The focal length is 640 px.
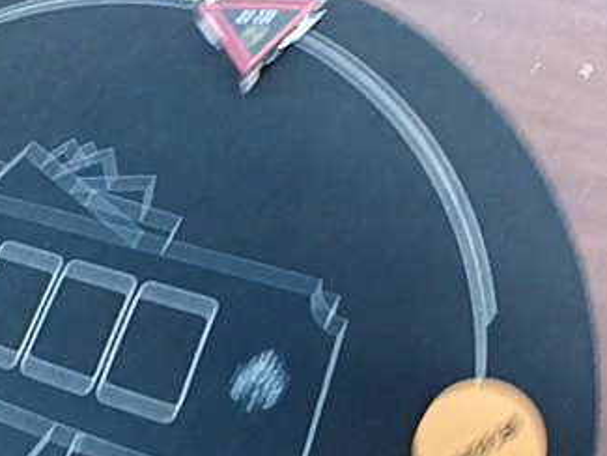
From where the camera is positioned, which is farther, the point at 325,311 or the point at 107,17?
the point at 107,17

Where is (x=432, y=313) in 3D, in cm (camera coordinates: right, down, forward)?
(5.1, 3.3, 24.5)

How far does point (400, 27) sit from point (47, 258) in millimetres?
215

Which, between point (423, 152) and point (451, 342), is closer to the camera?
point (451, 342)

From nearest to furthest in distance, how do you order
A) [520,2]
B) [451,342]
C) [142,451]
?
[142,451] < [451,342] < [520,2]

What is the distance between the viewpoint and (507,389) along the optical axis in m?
0.226

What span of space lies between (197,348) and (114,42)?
0.183 meters

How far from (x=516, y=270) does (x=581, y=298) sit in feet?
0.102

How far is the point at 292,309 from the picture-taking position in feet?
0.805

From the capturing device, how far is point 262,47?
30.7 cm

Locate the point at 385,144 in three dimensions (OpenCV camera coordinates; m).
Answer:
(0.037, -0.038, 0.288)

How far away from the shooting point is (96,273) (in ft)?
0.831

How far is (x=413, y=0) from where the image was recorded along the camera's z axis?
34.9cm

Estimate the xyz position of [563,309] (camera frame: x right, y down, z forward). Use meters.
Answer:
(0.107, 0.032, 0.246)

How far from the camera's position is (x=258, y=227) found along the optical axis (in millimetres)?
265

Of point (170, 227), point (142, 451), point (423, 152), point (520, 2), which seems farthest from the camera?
point (520, 2)

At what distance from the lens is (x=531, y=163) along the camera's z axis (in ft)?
0.937

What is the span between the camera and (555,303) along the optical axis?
0.811 ft

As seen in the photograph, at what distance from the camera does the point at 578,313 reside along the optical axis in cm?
24.5

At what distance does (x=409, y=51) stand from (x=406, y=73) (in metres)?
0.017

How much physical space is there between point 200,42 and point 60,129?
0.086m

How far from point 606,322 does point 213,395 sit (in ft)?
0.539
